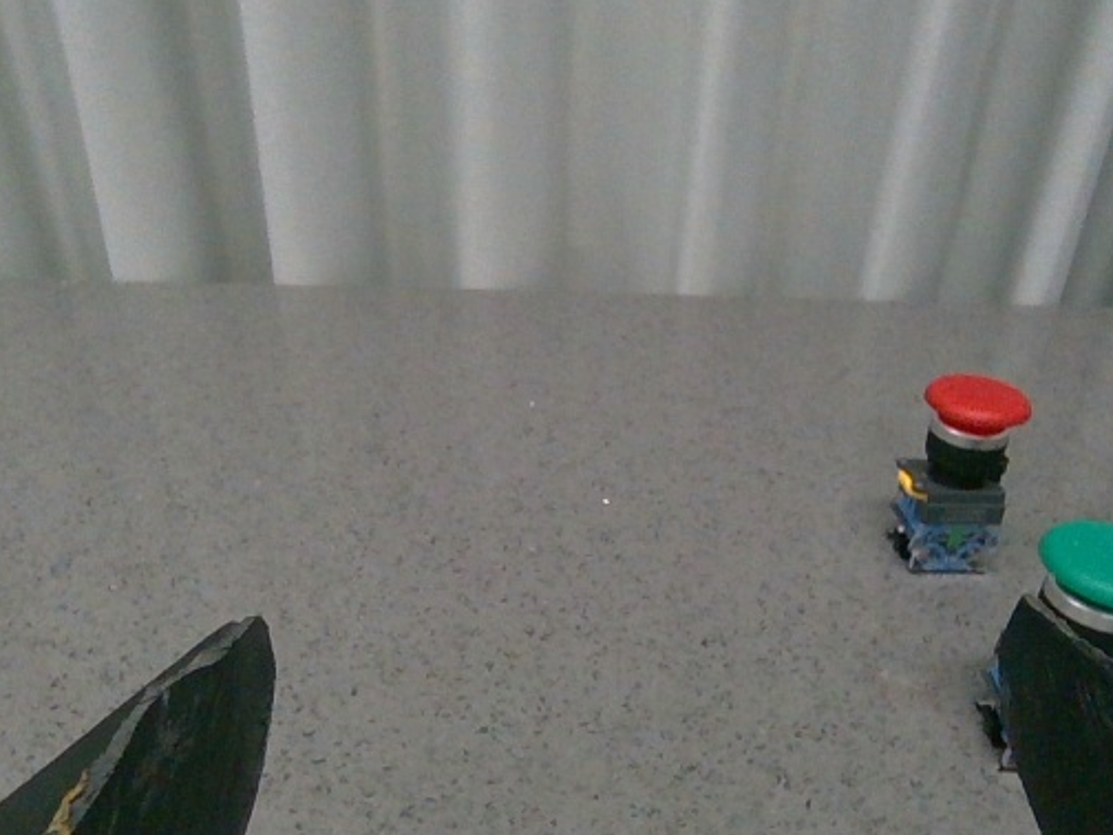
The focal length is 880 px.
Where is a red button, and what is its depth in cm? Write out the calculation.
Position in the image: (974, 405)
Opposite edges: (930, 404), (1030, 404)
Size in the image = 1030 - 930 = 100 px
Actual size: about 3.6 cm
Distance = focal length * actual size / size in the image = 880 * 3.6 / 100 = 31.7 cm
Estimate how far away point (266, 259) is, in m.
0.69
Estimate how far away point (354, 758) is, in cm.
27.8
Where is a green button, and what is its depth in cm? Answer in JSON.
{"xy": [1111, 566], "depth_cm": 24.7}
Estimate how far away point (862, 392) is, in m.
0.52
